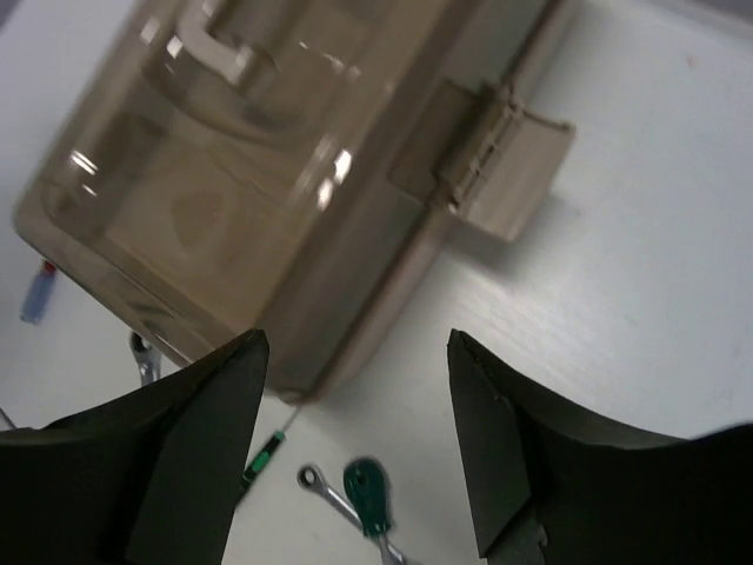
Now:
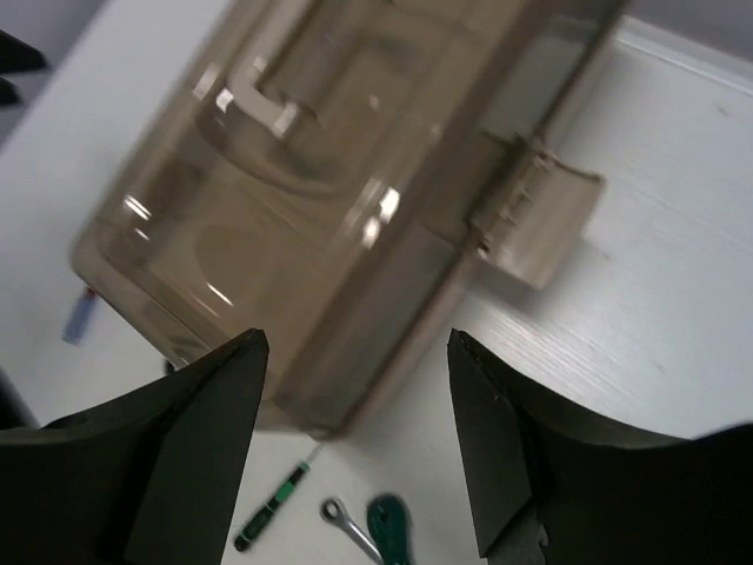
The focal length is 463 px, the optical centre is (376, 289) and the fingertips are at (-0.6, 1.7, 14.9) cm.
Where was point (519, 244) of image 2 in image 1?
[489, 198]
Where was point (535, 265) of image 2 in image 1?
[506, 220]
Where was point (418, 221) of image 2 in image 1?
[382, 177]
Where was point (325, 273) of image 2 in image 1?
[286, 230]
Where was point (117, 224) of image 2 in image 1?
[64, 184]
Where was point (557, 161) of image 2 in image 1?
[525, 111]
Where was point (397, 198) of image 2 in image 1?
[349, 158]
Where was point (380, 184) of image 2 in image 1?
[334, 141]
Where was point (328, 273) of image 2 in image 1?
[289, 231]
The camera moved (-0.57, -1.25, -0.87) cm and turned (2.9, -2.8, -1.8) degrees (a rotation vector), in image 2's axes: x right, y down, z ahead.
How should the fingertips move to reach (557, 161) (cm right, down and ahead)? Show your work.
Match in image 1: (525, 111)
Lens distortion: small, but the shift is too small to rely on once the turn is undone
Depth by eye ≈ 32.7 cm
Right of the camera = (x − centre x) × depth / focal length = (557 − 376) × 32.7 / 463 = 12.8 cm
Down from the camera = (y − centre y) × depth / focal length = (161 − 289) × 32.7 / 463 = -9.0 cm
Offset = (right, down, depth) − fingertips = (12.8, -9.0, 32.7) − (-0.6, 1.7, 14.9) = (13.4, -10.7, 17.8) cm
If I closed now, would that point be between the fingertips? no
